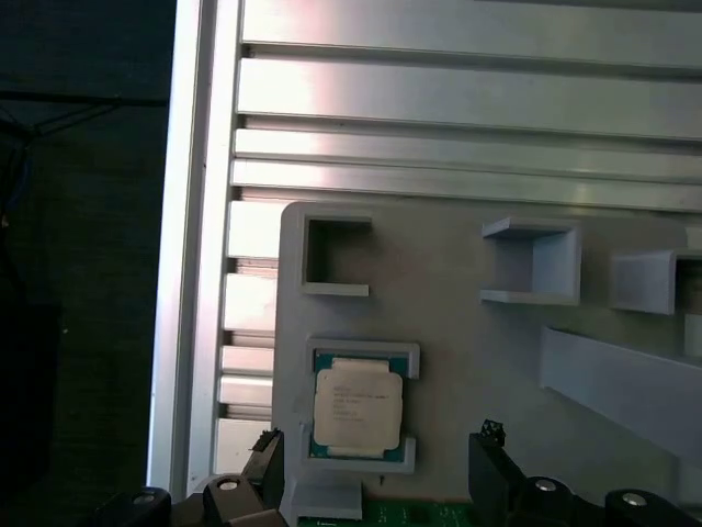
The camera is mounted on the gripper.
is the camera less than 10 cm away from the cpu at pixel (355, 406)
No.
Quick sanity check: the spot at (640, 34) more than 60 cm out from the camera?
No.
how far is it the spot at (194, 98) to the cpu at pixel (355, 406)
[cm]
18.6
